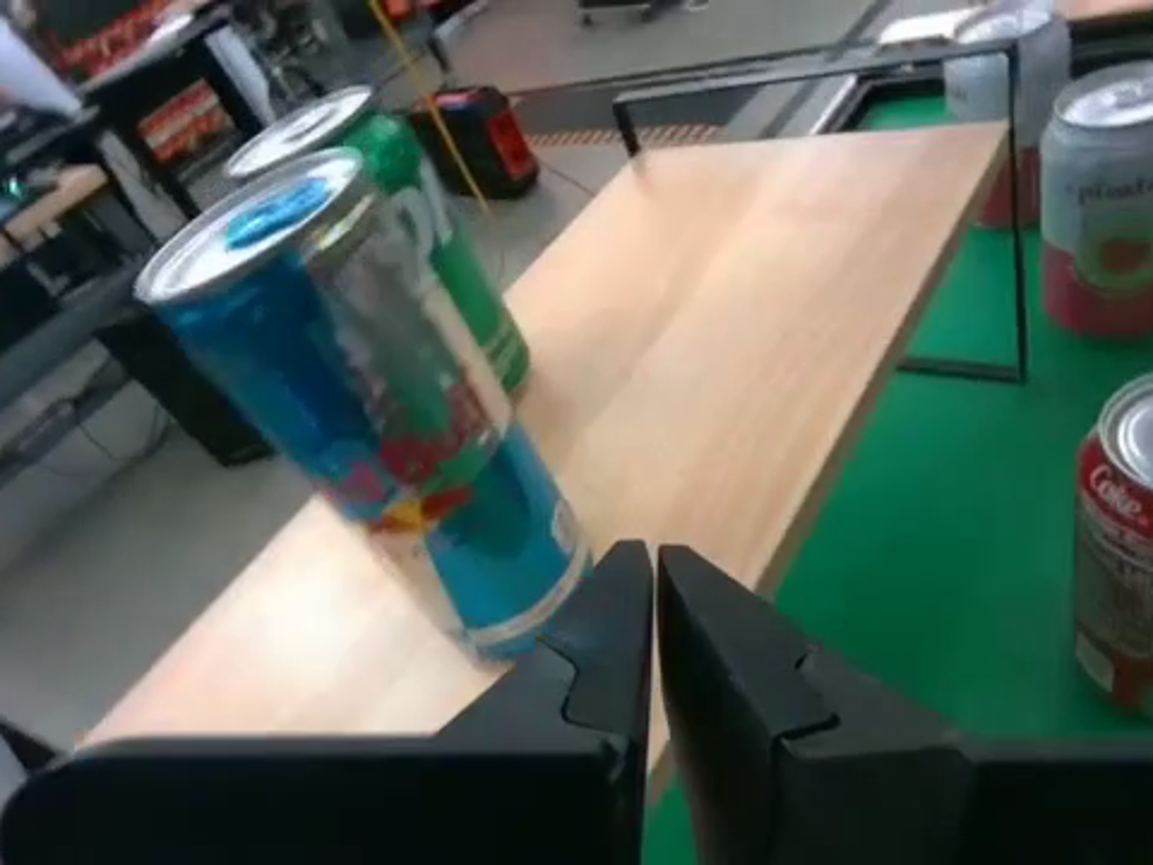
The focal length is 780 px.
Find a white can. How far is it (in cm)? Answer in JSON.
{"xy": [1127, 135], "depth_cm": 33.3}
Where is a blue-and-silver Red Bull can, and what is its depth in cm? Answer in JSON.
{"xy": [289, 287], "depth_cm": 14.9}
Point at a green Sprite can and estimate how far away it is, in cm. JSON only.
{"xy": [342, 121], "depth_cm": 24.5}
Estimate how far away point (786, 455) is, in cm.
24.1
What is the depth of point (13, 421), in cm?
256.4
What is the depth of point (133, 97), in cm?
275.2
